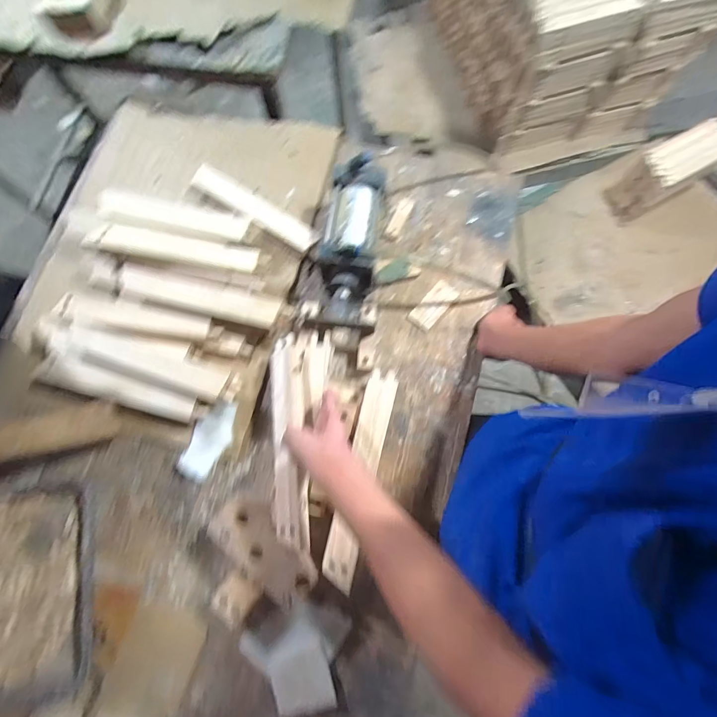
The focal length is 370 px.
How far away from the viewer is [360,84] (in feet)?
5.499

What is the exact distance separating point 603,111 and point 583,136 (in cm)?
11.9

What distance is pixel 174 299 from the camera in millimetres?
647

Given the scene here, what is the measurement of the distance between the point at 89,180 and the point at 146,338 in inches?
18.60

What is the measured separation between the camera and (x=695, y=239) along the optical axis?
1438 millimetres

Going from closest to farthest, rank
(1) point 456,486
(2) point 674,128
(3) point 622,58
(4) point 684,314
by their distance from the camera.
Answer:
(4) point 684,314
(1) point 456,486
(3) point 622,58
(2) point 674,128

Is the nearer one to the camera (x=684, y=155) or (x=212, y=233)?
(x=212, y=233)

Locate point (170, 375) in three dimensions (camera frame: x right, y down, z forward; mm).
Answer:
(-309, 28, 614)

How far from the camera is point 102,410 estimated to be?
634mm

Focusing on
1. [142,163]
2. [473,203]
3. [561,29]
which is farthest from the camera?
[561,29]

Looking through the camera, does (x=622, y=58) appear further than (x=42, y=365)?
Yes

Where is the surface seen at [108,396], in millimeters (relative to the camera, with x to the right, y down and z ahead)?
(-420, 65, 630)

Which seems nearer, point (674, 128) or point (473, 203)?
point (473, 203)

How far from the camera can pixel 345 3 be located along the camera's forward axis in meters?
0.776

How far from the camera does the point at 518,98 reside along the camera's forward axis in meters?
1.335

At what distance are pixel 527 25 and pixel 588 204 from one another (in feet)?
2.118

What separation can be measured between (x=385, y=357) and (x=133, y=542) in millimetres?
513

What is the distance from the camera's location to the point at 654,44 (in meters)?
1.264

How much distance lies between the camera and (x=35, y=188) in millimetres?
1683

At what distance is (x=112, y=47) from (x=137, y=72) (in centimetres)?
6.0

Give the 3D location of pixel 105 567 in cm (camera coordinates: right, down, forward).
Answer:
(-39.5, 32.5, 58.3)

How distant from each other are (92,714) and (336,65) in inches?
82.35

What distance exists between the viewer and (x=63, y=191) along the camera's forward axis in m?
1.731
